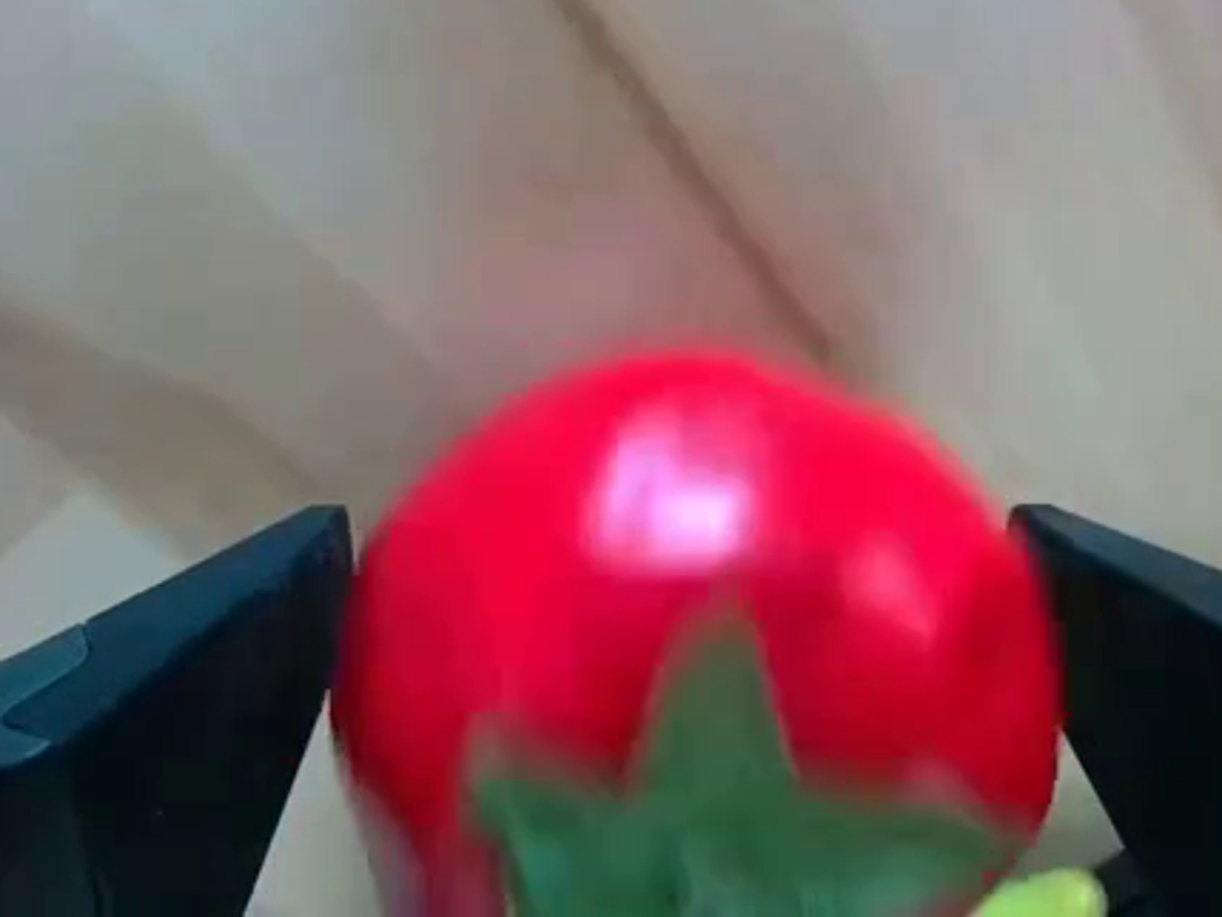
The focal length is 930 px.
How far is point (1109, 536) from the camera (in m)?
0.095
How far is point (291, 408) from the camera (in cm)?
12.0
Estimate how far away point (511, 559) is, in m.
0.086
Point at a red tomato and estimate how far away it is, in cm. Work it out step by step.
Position in the image: (679, 485)
Endpoints: (340, 667), (1031, 572)
Span in pixels = √((1031 − 340)² + (667 − 572)²) = 697 px
Real span ≈ 7.1 cm
Distance = focal length × real span ÷ span in pixels = 930 × 7.1 ÷ 697 = 9.5 cm
